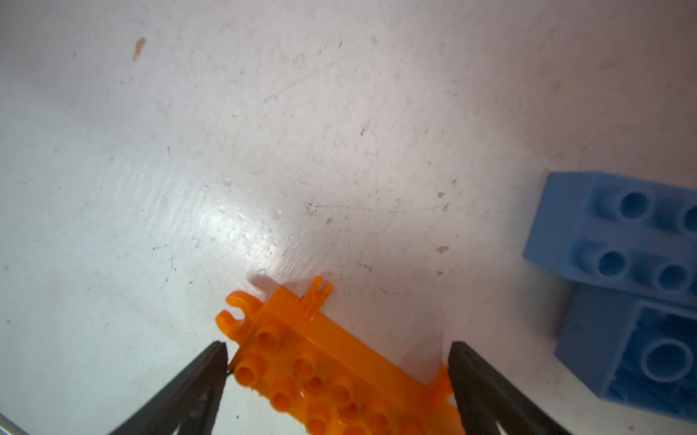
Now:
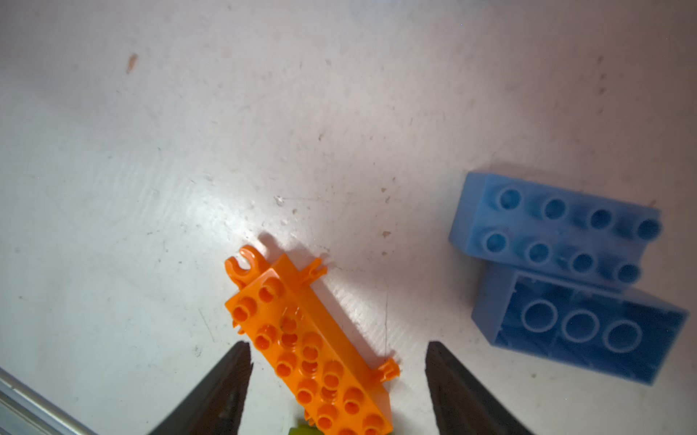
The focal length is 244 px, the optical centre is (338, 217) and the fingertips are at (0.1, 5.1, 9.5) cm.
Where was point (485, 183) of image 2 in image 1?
[591, 184]
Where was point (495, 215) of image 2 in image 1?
[610, 227]
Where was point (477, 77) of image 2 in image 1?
[564, 53]
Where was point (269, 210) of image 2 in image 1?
[298, 221]
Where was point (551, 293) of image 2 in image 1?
[685, 331]
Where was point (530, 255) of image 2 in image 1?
[660, 280]
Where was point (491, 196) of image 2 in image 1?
[602, 201]
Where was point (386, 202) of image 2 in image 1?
[444, 210]
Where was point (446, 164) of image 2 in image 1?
[521, 162]
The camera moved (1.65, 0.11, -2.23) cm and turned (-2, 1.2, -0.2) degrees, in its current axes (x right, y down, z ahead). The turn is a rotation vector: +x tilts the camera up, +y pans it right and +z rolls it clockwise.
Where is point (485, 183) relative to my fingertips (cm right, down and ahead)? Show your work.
Match in image 1: (591, 184)
Lens distortion: small
Corrected for the turn = (591, 184) rotated by (2, -1.2, 0.2) degrees = (582, 177)
Disparity in x = 582 - 485 = 97 px
Pixels from centre = 582 - 338 = 244 px
Depth = (focal length × move right - pixels from centre × move ahead) / disparity = (244 × 1.65 - 244 × (-2.23)) / 97 = (402.6 - (-544.12)) / 97 = 946.72 / 97 = 9.8 cm
Right of the camera = (x - centre x) × depth / focal length = (485 - 338) × 9.8 / 244 = 5.9 cm
Down from the camera = (y - centre y) × depth / focal length = (183 - 217) × 9.8 / 244 = -1.4 cm
Offset = (right, down, depth) - fingertips = (5.9, -1.4, 9.8) - (0.1, 5.1, 9.5) = (5.8, -6.5, 0.3) cm
Between the fingers? no
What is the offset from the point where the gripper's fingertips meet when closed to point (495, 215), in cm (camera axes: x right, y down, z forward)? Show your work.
Match in image 1: (610, 227)
Lens distortion: small
Corrected for the turn = (610, 227) rotated by (2, -1.2, 0.2) degrees = (599, 219)
Disparity in x = 599 - 495 = 104 px
Pixels from centre = 599 - 338 = 261 px
Depth = (focal length × move right - pixels from centre × move ahead) / disparity = (244 × 1.65 - 261 × (-2.23)) / 104 = (402.6 - (-582.03)) / 104 = 984.63 / 104 = 9.5 cm
Right of the camera = (x - centre x) × depth / focal length = (495 - 338) × 9.5 / 244 = 6.1 cm
Down from the camera = (y - centre y) × depth / focal length = (215 - 217) × 9.5 / 244 = -0.1 cm
Offset = (right, down, depth) - fingertips = (6.1, -0.1, 9.5) - (0.1, 5.1, 9.5) = (6.0, -5.2, 0.0) cm
Between the fingers? no
